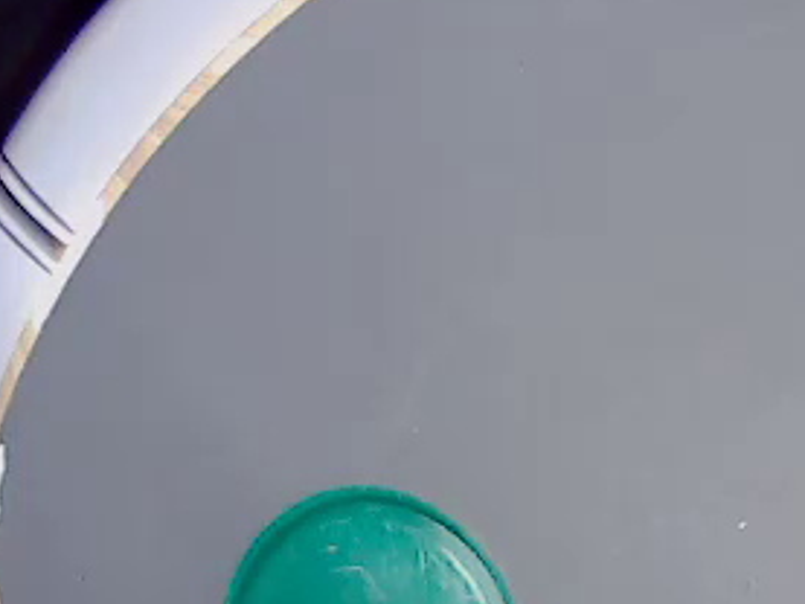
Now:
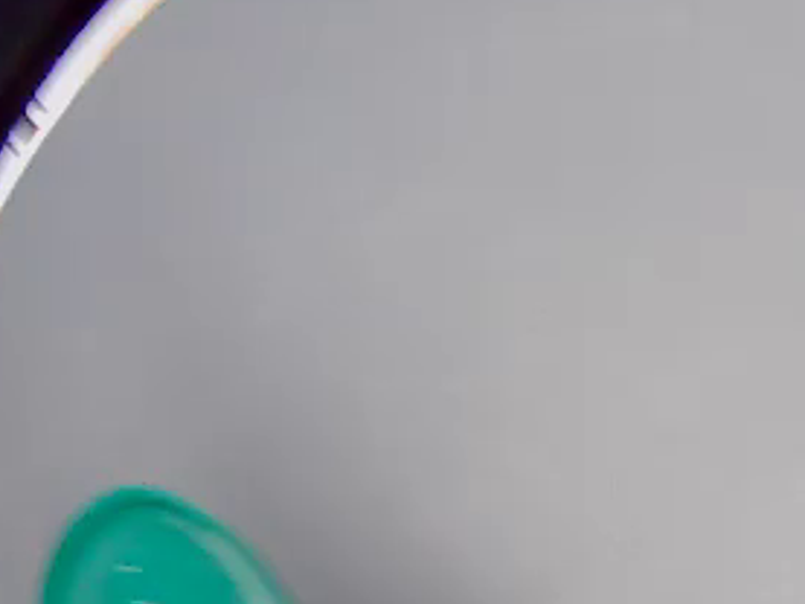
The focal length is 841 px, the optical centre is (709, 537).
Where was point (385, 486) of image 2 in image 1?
[534, 456]
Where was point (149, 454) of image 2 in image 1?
[334, 470]
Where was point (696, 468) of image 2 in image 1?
[728, 412]
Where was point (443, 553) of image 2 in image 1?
[580, 489]
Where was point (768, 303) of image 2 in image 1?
[753, 309]
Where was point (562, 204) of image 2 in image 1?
[614, 270]
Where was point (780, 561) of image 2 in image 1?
[789, 458]
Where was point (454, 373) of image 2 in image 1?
[568, 381]
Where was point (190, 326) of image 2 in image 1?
[353, 379]
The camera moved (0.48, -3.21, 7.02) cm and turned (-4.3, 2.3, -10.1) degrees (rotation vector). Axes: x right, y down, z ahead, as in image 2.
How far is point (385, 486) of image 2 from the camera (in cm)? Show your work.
In image 1: (534, 456)
Lens distortion: too large to triangulate
Depth: about 11.1 cm
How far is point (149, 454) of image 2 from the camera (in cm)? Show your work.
In image 1: (334, 470)
Lens distortion: too large to triangulate
Depth: about 10.8 cm
